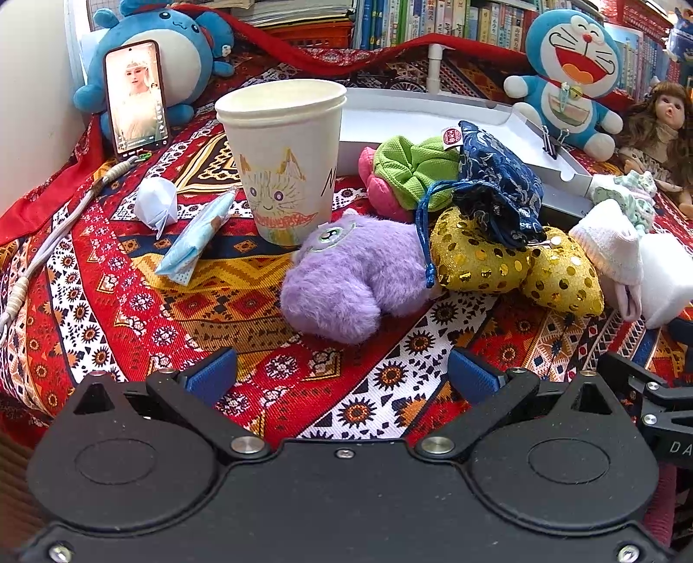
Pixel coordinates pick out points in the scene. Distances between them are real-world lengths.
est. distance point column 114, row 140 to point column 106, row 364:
31.6 cm
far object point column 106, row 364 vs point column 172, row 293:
point column 172, row 293
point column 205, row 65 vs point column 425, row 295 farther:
point column 205, row 65
